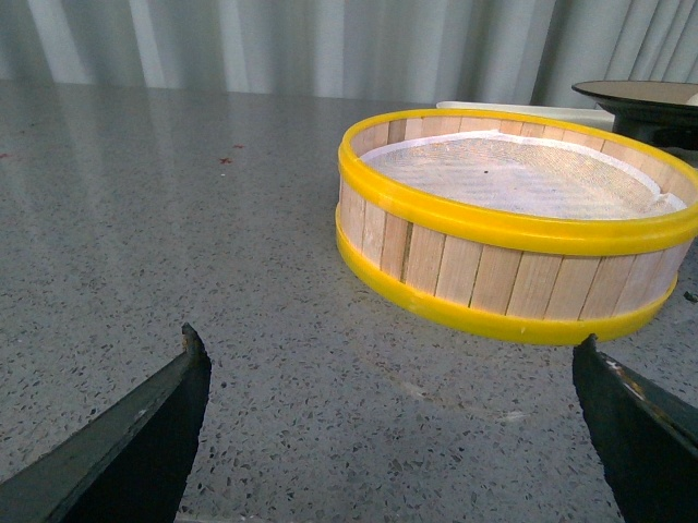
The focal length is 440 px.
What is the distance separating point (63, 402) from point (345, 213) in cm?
16.8

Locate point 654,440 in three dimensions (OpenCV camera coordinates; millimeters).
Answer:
(54, 31, 76)

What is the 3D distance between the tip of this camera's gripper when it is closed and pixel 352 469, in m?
0.073

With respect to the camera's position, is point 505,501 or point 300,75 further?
point 300,75

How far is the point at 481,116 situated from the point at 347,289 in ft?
0.704

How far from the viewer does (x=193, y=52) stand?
713 mm

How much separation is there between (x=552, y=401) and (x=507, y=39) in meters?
0.647

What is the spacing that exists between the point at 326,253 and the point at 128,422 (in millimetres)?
216

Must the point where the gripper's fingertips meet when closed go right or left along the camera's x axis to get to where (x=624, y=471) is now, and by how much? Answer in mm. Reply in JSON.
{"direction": "right", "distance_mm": 45}

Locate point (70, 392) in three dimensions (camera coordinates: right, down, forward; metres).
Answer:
(-0.115, 0.052, 0.178)

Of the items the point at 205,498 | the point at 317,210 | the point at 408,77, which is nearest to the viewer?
the point at 205,498

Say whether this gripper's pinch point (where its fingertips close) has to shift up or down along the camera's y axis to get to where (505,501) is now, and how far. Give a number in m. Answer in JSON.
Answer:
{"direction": "down", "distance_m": 0.058}

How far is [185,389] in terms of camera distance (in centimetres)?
8.5

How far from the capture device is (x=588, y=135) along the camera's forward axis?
336 millimetres

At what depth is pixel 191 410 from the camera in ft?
0.288

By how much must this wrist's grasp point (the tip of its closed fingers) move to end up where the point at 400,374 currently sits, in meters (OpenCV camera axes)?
(0.015, 0.026, 0.093)

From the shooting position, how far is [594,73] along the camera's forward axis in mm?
674

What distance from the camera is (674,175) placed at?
0.273 meters

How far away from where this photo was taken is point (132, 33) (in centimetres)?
69.1

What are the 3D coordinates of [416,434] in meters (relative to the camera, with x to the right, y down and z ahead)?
(0.026, 0.064, 0.168)

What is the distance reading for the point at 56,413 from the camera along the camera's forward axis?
0.553 feet

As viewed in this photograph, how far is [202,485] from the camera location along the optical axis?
5.79 inches

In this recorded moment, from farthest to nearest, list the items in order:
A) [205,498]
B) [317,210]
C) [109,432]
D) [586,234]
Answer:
[317,210], [586,234], [205,498], [109,432]

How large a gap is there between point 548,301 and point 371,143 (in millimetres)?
181

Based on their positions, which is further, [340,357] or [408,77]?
[408,77]

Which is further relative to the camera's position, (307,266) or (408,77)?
(408,77)

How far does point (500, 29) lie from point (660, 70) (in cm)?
25.8
